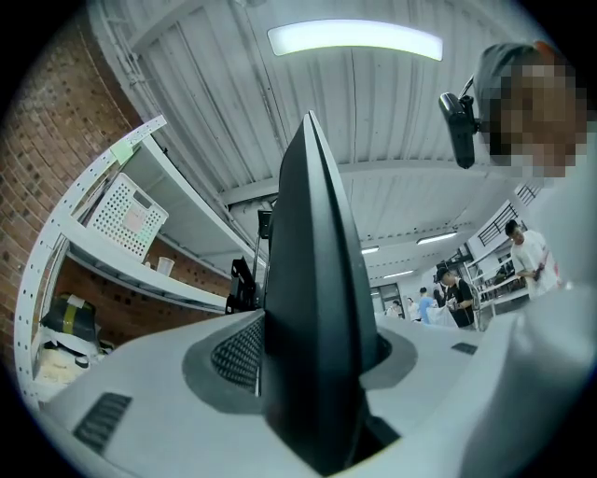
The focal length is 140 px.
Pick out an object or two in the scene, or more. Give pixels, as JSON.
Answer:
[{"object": "screen", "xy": [317, 308]}]

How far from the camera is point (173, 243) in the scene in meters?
0.904

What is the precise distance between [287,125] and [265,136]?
25.1cm

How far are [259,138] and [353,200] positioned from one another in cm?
150.4

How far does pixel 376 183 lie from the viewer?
1.720 metres

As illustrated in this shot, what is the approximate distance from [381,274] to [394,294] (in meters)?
1.097

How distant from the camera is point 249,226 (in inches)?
76.13

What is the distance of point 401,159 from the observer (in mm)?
1355

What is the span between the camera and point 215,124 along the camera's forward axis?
3.370ft

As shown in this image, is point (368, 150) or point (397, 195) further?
point (397, 195)

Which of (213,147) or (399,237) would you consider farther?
(399,237)

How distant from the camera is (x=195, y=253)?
1109mm

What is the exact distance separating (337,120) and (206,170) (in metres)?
1.552

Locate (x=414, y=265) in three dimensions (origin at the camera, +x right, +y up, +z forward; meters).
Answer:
(4.830, -1.106, 4.785)

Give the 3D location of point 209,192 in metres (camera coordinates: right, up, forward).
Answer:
(-0.984, 0.514, 1.369)

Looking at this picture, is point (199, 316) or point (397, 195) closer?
point (199, 316)

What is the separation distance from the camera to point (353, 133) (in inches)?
46.69

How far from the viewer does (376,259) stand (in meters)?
3.922
